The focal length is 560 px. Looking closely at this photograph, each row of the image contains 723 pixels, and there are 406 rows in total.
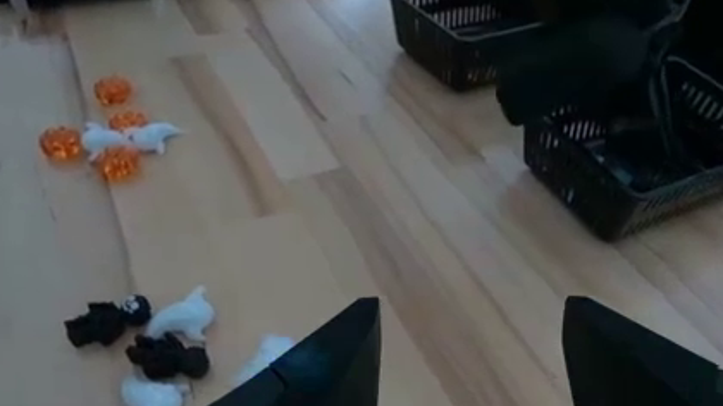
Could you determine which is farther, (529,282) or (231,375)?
(529,282)

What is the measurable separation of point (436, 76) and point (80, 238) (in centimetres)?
28.5

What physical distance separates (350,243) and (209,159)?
0.114 metres

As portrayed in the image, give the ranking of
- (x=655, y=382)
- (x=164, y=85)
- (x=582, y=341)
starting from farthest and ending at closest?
(x=164, y=85) → (x=582, y=341) → (x=655, y=382)

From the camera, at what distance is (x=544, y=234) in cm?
33.3

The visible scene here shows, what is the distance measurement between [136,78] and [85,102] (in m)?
0.043

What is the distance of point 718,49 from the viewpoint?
1.970m

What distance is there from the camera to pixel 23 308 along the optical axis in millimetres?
281

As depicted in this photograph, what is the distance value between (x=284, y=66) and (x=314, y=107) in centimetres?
6.3

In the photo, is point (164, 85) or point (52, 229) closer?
point (52, 229)

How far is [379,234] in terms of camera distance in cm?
32.7

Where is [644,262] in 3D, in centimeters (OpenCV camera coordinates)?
(17.0, 3.5, 31.9)

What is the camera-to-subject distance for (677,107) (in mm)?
402

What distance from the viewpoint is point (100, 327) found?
0.265 metres

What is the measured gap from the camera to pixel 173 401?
0.783 feet

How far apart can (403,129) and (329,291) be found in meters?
0.157

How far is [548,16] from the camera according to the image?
293 millimetres

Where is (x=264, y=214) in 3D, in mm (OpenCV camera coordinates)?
(-56, 7, 336)

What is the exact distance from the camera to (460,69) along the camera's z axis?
430 mm

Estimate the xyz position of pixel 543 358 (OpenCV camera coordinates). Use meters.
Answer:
(0.090, 0.077, 0.268)

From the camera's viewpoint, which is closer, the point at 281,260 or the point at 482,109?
the point at 281,260

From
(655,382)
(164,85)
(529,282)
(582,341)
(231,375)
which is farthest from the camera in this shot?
(164,85)

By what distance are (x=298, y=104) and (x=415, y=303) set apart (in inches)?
7.74
